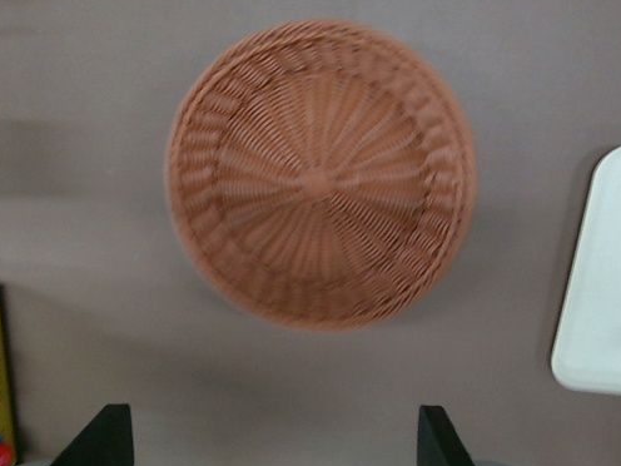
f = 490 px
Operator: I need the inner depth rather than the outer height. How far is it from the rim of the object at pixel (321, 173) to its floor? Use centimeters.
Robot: 5 cm
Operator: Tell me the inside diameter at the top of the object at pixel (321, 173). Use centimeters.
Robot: 27 cm
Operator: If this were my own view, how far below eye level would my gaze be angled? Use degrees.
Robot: 75 deg
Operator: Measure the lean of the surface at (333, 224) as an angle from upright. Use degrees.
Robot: 89 deg
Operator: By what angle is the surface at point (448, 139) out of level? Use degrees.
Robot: 61 deg
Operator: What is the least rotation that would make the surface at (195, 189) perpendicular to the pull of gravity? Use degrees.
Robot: 55 deg
